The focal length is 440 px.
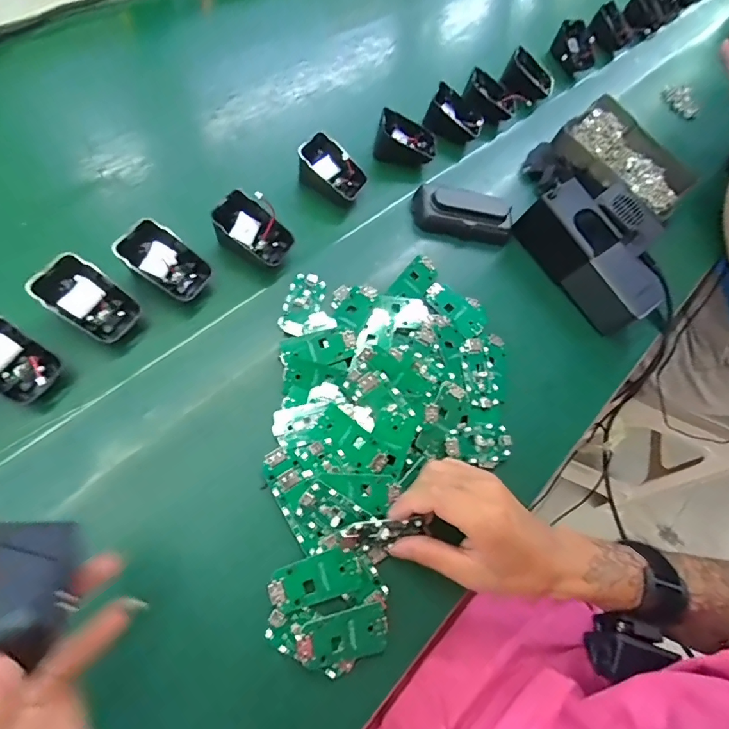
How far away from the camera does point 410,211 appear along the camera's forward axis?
46.3 cm

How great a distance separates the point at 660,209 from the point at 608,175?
7.7 cm

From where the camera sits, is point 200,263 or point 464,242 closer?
point 200,263

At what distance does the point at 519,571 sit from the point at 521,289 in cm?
30.9

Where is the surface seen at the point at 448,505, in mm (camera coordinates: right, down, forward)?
(55, 92, 288)

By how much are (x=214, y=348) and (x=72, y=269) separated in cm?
11.9

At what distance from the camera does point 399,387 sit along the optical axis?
371 mm

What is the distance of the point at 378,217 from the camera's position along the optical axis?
0.467 meters

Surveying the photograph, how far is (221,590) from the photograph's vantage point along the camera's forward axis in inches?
13.08

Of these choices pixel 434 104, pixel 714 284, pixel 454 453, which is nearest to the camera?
pixel 454 453

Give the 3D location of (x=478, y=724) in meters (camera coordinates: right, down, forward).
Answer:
(0.088, 0.279, 0.340)

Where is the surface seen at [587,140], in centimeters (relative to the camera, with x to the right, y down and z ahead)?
(27.8, -27.9, 54.9)

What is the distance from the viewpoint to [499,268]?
49.9 cm

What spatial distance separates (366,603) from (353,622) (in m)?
0.015

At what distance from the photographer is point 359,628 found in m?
0.308

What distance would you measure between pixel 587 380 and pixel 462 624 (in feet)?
0.957

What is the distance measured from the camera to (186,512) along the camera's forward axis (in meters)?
0.330

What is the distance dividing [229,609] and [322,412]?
0.163 m

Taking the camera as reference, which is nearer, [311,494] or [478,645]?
[311,494]

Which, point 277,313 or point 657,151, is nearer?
point 277,313

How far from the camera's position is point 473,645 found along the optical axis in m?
0.375

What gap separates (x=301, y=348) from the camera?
370 mm

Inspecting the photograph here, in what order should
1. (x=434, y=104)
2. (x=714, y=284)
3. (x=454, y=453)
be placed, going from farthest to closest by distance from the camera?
(x=714, y=284) > (x=434, y=104) > (x=454, y=453)
